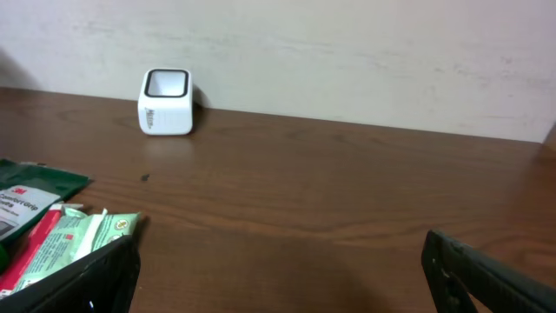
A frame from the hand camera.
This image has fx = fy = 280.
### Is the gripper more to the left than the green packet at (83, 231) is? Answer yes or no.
no

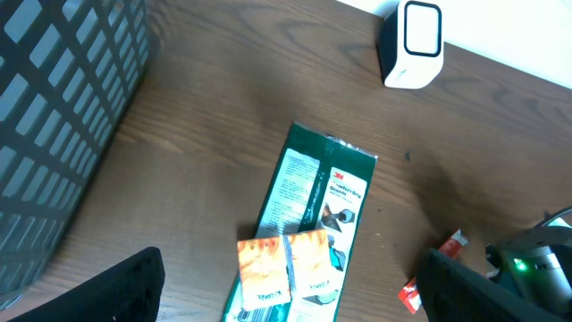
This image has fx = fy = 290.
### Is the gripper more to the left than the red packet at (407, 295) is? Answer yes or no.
yes

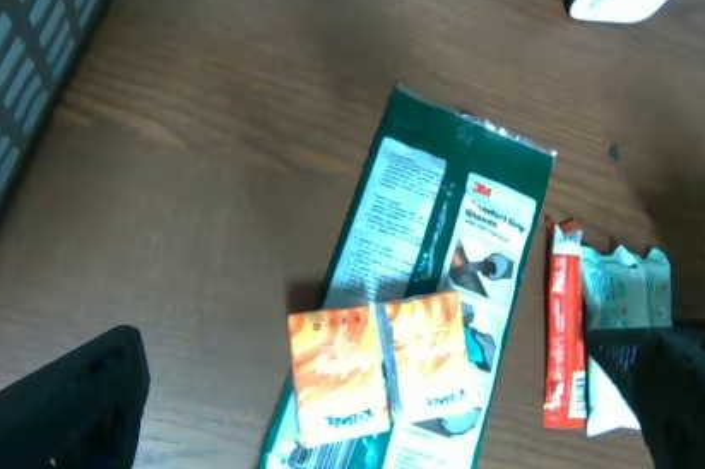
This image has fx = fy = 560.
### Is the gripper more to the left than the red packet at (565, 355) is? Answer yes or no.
yes

